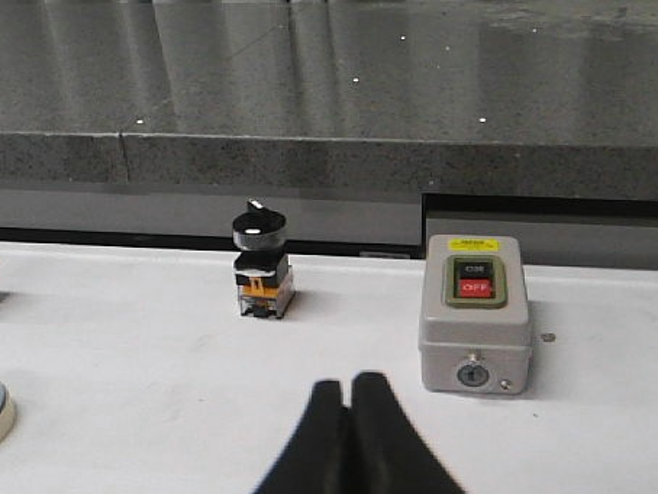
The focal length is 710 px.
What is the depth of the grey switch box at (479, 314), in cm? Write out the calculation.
Actual size ≈ 5.6 cm
Opposite edges: (421, 314), (528, 314)
Size in the image = 528 - 421 = 107 px
Depth = focal length · actual size / size in the image = 710 · 5.6 / 107 = 37.2 cm
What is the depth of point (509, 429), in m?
0.368
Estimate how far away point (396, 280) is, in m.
0.509
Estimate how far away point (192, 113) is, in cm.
56.6
